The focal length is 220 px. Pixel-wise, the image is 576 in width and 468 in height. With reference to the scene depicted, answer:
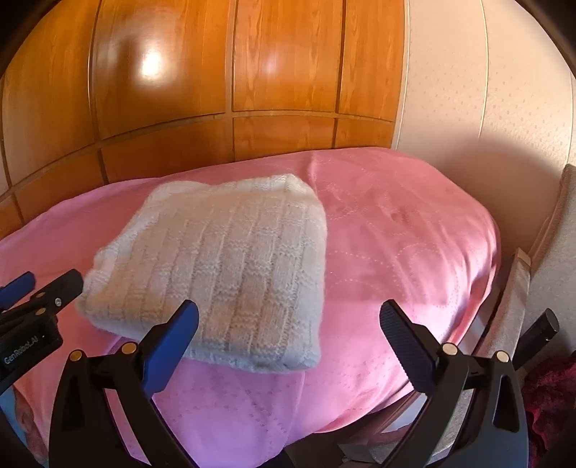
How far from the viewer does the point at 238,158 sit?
63.0cm

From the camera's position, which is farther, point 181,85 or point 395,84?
point 395,84

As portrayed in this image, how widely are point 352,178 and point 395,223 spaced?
155mm

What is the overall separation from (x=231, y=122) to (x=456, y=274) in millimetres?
638

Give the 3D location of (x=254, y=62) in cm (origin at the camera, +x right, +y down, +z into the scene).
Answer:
(-8.6, -48.9, 46.0)

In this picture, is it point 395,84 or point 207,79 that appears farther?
point 395,84

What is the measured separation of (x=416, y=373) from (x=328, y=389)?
0.438 ft

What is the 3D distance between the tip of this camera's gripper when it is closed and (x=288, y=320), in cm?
1.6

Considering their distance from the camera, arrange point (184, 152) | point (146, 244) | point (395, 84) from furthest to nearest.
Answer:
point (395, 84) > point (184, 152) > point (146, 244)

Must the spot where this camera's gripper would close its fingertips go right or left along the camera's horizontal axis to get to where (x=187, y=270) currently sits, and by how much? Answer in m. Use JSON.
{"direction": "left", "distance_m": 0.072}

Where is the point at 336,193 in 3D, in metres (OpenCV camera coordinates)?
(0.096, -0.089, 0.404)

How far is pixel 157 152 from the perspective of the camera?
487 millimetres

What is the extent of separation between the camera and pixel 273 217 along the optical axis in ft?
0.632

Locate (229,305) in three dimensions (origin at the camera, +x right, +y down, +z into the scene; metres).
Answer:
(-0.037, 0.043, 0.139)

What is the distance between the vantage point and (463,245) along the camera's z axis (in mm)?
323

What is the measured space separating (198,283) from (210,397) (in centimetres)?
10.4

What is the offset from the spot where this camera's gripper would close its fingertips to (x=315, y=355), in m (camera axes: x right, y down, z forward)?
(0.019, 0.041, 0.005)

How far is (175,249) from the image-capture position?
0.531 feet

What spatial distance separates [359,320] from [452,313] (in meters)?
0.190

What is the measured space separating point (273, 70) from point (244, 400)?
71.4 centimetres

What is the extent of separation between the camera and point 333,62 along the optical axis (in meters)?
0.553

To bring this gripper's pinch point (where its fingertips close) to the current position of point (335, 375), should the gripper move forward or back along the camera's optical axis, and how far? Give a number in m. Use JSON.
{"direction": "forward", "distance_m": 0.047}

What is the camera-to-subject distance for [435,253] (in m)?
0.299

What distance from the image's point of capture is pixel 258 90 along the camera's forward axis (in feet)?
1.715

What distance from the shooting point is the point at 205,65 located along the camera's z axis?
40.8 cm

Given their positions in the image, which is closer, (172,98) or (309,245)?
(309,245)

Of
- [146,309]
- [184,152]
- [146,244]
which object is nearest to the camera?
[146,309]
